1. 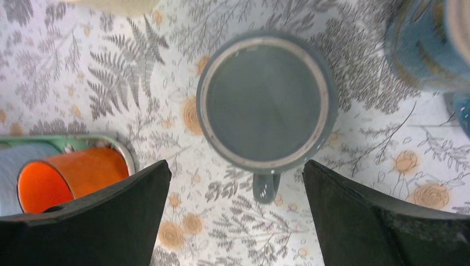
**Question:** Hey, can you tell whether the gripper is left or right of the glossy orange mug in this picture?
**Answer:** right

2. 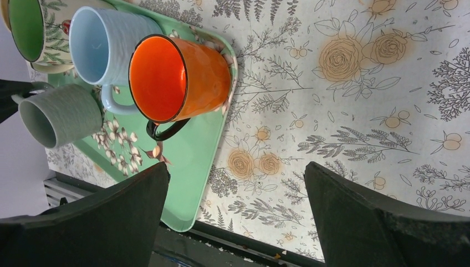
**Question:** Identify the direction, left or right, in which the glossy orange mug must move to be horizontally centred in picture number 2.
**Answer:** right

